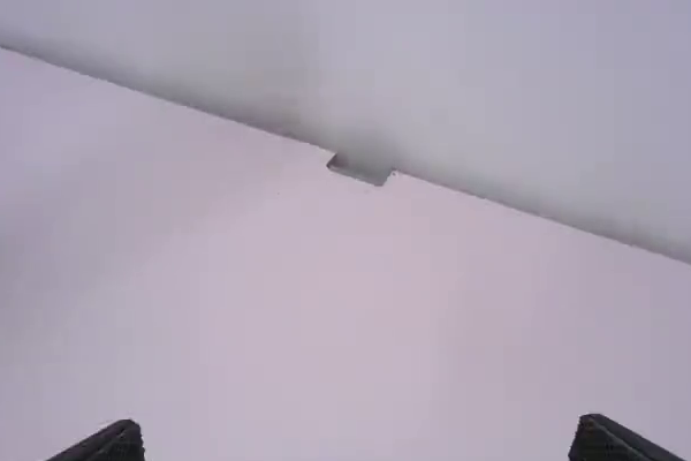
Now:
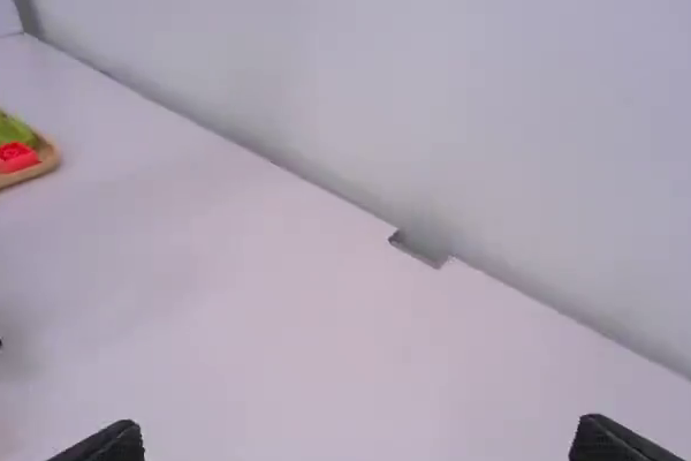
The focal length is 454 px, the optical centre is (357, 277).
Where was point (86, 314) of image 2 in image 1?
[18, 296]
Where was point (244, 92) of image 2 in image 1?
[148, 38]
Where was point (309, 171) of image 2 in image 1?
[236, 111]
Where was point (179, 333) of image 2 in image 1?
[118, 298]
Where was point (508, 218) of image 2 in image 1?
[443, 119]
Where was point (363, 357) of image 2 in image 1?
[312, 286]
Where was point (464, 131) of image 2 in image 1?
[380, 33]
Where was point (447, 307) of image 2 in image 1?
[394, 222]
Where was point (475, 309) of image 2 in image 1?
[423, 219]
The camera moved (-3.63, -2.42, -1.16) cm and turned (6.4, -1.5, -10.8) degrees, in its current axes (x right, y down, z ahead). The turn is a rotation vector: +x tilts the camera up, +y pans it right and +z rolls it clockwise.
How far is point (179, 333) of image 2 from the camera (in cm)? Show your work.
In image 1: (118, 298)
Lens distortion: small
Without the rotation = (118, 298) rotated by (-6.4, 1.5, 10.8) degrees = (127, 304)
Disparity in x = 127 - 179 = -52 px
Pixels from centre = 127 - 357 = -230 px
Depth = (focal length · move right - pixels from centre · move ahead) / disparity = (454 · (-3.63) - (-230) · (-1.16)) / (-52) = (-1648.02 - 266.8) / (-52) = -1914.82 / (-52) = 36.8 cm
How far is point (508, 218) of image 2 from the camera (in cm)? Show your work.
In image 1: (443, 119)
Lens distortion: small
Without the rotation = (443, 119) rotated by (-6.4, 1.5, 10.8) degrees = (475, 192)
Disparity in x = 475 - 508 = -33 px
Pixels from centre = 475 - 357 = 118 px
Depth = (focal length · move right - pixels from centre · move ahead) / disparity = (454 · (-3.63) - 118 · (-1.16)) / (-33) = (-1648.02 - (-136.88)) / (-33) = -1511.14 / (-33) = 45.8 cm
